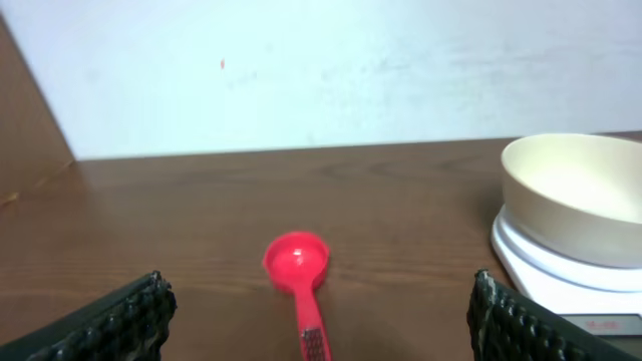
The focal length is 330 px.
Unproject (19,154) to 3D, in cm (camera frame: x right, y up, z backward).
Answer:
(-52.5, 4.5, -55.7)

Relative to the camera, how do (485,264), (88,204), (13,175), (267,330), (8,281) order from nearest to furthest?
(267,330)
(485,264)
(8,281)
(88,204)
(13,175)

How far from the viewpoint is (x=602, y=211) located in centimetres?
33.7

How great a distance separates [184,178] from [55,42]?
325mm

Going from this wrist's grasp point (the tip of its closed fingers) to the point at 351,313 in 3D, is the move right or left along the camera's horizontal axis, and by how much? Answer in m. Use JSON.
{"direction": "right", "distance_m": 0.027}

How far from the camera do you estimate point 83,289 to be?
1.150 ft

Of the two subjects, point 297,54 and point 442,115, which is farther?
point 442,115

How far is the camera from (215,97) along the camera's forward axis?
0.59 m

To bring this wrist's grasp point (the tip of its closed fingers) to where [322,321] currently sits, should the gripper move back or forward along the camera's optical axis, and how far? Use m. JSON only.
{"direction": "forward", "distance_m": 0.198}

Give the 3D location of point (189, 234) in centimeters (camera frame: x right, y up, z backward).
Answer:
(-17.6, -7.0, -42.5)

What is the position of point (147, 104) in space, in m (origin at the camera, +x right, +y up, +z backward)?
(-0.328, 0.142, -0.604)

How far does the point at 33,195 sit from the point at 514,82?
84.7 cm

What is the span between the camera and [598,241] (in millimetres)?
255

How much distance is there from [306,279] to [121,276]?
0.710 ft

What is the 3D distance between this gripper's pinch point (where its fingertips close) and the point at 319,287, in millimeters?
247

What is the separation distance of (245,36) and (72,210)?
38.7cm

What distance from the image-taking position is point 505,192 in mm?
325

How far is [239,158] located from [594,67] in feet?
2.09

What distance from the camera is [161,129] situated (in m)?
0.62

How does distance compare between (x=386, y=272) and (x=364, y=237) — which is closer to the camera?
(x=386, y=272)

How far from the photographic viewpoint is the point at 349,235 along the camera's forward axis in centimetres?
39.9

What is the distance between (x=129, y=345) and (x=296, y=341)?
225 mm

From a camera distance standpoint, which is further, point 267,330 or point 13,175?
point 13,175

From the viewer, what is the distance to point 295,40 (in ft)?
1.77

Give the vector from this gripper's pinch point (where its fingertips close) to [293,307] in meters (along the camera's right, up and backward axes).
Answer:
(-0.028, -0.088, -0.217)

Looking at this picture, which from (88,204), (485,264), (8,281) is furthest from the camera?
(88,204)

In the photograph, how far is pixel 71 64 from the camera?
57.4 centimetres
